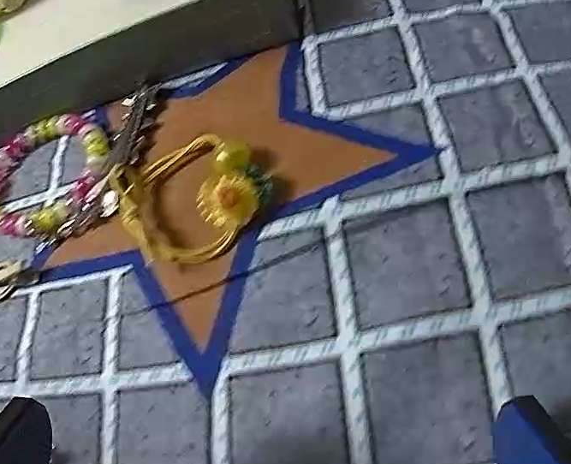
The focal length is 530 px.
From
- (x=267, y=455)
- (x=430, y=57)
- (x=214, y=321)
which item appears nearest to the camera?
(x=267, y=455)

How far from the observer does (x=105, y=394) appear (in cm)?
15.8

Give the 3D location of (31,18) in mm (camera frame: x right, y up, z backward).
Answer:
(-163, 140, -292)

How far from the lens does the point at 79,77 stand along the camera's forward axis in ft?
0.684

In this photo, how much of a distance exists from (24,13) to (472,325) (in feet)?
1.074

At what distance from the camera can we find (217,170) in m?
0.179

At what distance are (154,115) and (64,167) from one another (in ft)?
0.153

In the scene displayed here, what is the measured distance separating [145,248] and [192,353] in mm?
43

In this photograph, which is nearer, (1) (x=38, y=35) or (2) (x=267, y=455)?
(2) (x=267, y=455)

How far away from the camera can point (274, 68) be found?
0.205m

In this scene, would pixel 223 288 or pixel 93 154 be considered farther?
pixel 93 154

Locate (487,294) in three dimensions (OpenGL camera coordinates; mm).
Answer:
(57, -17, -139)

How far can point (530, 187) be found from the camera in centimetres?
14.9

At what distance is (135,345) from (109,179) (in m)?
0.067

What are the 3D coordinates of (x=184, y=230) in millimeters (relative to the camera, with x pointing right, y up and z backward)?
(-35, 1, -179)

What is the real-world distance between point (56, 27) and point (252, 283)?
217 millimetres

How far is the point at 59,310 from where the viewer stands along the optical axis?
0.179 metres

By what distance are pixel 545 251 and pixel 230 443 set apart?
0.347 feet

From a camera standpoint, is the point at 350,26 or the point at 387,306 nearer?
the point at 387,306

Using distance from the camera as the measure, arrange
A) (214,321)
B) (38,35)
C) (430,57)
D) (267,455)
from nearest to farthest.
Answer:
(267,455)
(214,321)
(430,57)
(38,35)

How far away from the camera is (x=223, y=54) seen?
8.30 inches

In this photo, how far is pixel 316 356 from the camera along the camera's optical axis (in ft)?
0.476

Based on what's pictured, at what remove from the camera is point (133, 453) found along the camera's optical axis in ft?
0.478
